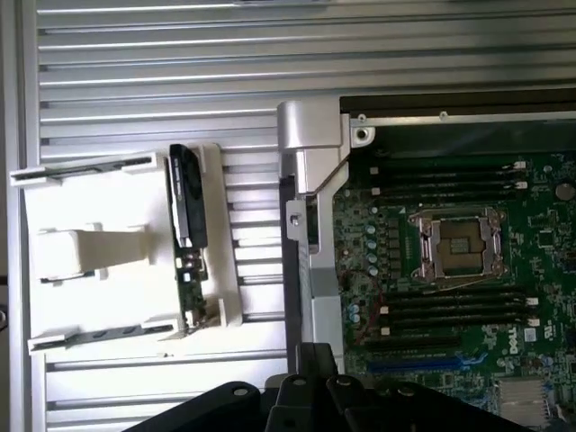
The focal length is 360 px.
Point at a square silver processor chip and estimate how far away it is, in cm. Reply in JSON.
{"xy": [461, 247], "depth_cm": 36.0}
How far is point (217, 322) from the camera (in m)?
0.329
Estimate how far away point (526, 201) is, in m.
0.365
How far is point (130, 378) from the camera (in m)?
0.370
